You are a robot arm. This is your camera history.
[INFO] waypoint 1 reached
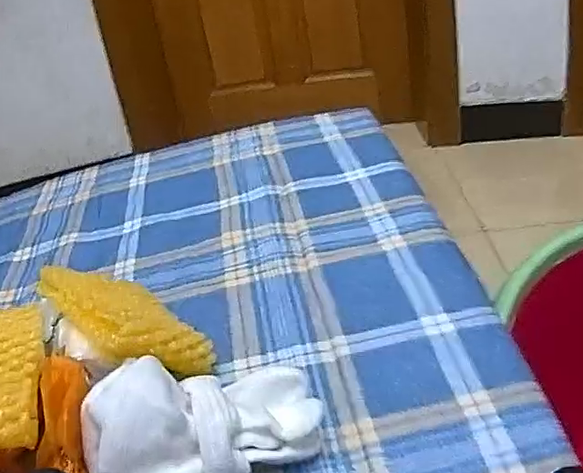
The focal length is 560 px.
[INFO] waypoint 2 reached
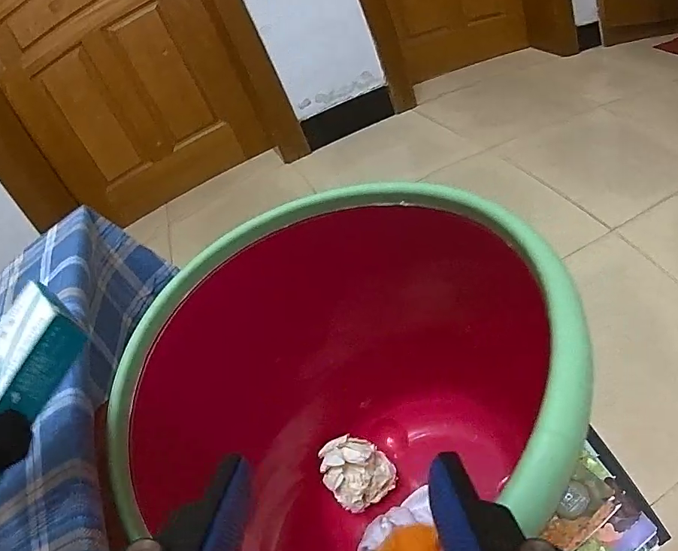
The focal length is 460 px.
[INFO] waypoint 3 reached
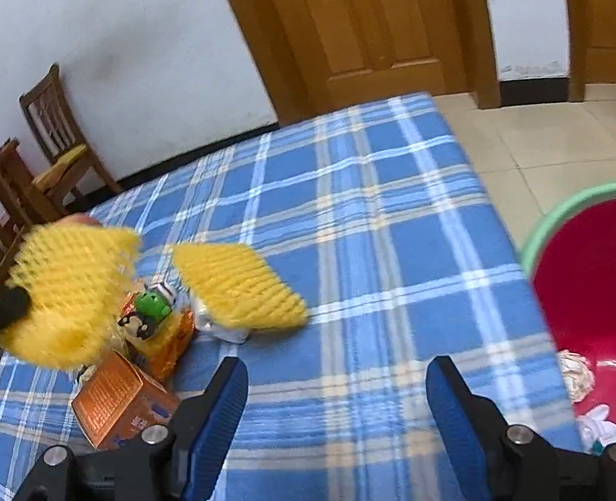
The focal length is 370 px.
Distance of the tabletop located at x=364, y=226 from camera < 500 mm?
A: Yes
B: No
A: Yes

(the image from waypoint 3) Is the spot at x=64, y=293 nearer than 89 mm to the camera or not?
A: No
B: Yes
A: No

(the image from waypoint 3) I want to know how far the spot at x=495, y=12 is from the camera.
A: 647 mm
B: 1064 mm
B: 1064 mm

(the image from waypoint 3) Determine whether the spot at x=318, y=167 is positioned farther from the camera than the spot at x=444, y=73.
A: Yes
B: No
B: No

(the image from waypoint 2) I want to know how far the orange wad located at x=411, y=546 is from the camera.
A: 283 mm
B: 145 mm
A: 283 mm

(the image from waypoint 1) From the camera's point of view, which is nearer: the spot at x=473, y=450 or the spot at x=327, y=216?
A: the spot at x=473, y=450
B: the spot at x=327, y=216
A: the spot at x=473, y=450

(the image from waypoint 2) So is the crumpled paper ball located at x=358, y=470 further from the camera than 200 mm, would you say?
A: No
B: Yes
B: Yes

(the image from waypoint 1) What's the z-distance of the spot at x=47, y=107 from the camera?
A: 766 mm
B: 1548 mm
B: 1548 mm

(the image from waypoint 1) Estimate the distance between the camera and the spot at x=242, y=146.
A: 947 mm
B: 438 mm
B: 438 mm

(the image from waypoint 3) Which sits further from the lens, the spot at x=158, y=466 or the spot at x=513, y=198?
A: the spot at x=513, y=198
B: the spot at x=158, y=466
A: the spot at x=513, y=198

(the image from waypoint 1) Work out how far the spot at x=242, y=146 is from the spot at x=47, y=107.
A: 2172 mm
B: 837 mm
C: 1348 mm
C: 1348 mm

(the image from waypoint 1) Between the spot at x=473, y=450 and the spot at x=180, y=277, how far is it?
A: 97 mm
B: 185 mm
B: 185 mm

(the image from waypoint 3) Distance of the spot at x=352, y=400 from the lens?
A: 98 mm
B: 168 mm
B: 168 mm

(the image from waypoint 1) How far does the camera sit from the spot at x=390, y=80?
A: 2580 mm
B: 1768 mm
B: 1768 mm

